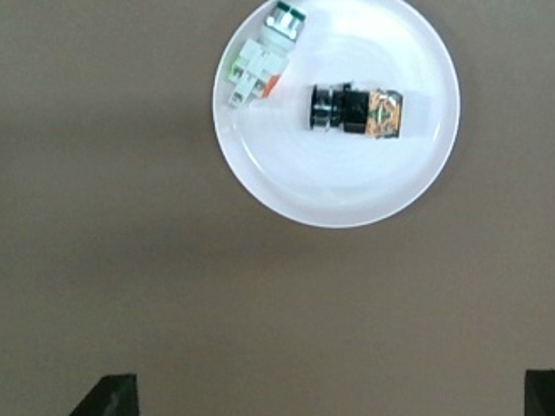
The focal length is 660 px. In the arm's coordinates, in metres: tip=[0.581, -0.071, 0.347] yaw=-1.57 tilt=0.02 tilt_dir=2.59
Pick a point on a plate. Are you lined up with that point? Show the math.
Plate: pixel (330, 178)
Going straight down, the gripper lands at: (360, 164)
Offset right in the image: about -0.024 m
Offset up in the image: about -0.010 m
Image right, in the arm's axes = (cos(yaw), sin(yaw)) = (cos(-1.57), sin(-1.57)) = (0.001, -1.000)
Image up, in the arm's axes = (-sin(yaw), cos(yaw)) = (1.000, 0.001)
Move = offset right * image right + offset up * image up = -0.024 * (0.001, -1.000) + (-0.010) * (1.000, 0.001) = (-0.010, 0.024) m
New position = tip + move = (0.581, -0.071) + (-0.010, 0.024) = (0.571, -0.047) m
Length of the move = sqrt((-0.010)^2 + 0.024^2) = 0.026 m
Lined up (within 0.02 m)? 0.026 >= 0.02, so no
